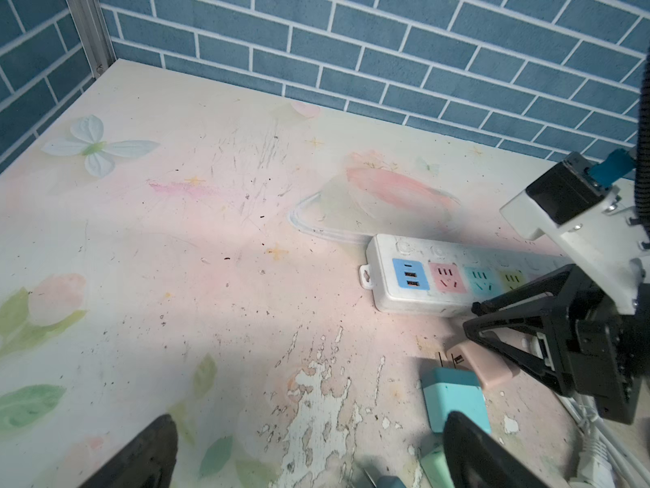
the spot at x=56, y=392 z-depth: 7.0 in
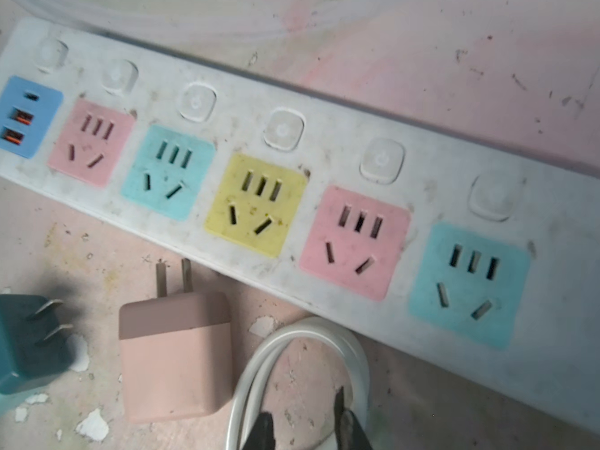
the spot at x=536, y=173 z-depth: 4.6 in
